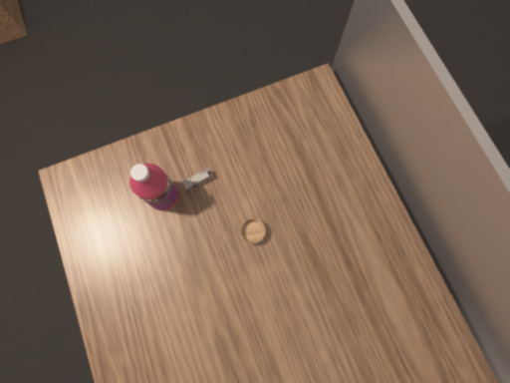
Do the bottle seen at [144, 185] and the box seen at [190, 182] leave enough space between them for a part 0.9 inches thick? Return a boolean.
False
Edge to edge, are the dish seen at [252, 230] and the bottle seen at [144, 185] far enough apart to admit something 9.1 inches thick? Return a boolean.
False
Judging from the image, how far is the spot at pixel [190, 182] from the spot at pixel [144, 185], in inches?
5.6 inches
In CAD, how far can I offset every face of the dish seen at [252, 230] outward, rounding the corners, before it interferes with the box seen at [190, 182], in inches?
5.0 inches
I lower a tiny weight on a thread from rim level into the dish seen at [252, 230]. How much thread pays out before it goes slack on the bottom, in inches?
0.6 inches
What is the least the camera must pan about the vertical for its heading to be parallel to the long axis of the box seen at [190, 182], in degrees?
62°
